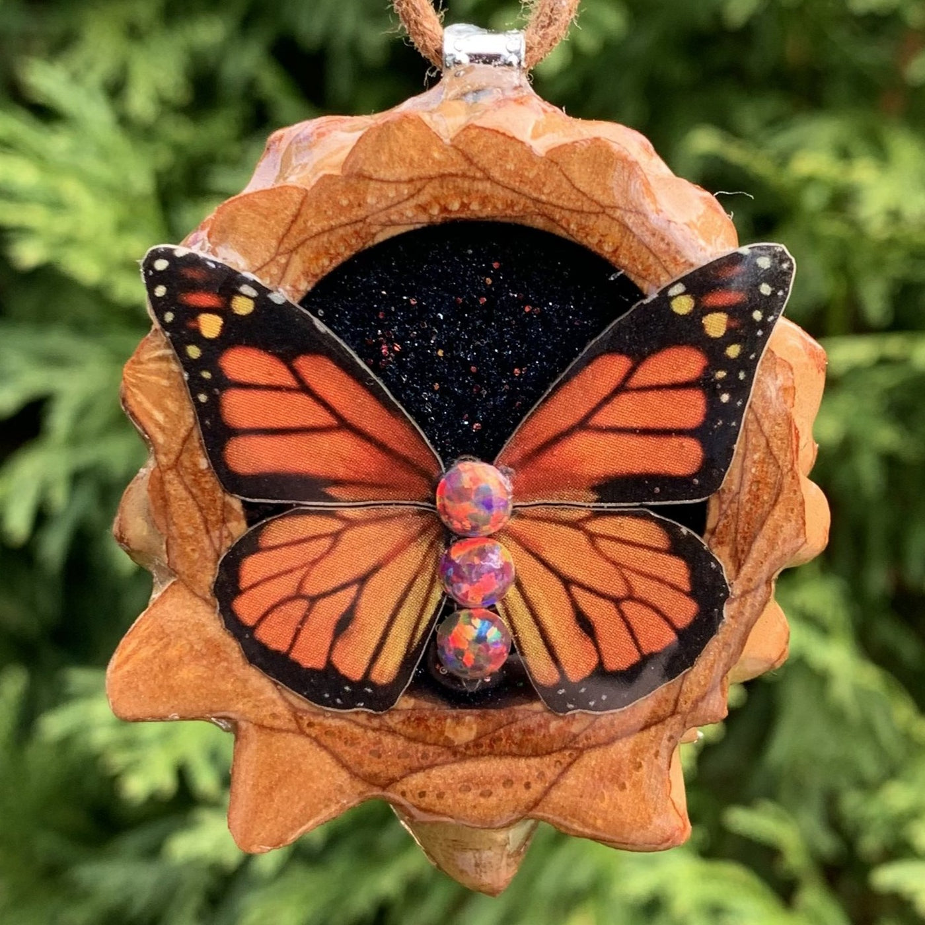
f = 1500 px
What's the range from the camera to the pendant at (464,474) (mm)? Answer: about 87 mm
How far from the camera would you say the metal bail loop is (mm)? Answer: about 94 mm
Along the viewing direction, how far away is the round opal bead at (474,499) (mm)? Answer: about 87 mm
Please report the distance between the lens and pixel (384,746). Measure in mm. Answer: about 92 mm
Tell me if pixel (211,411) is beyond 170 mm from the camera. (yes/no) Answer: no
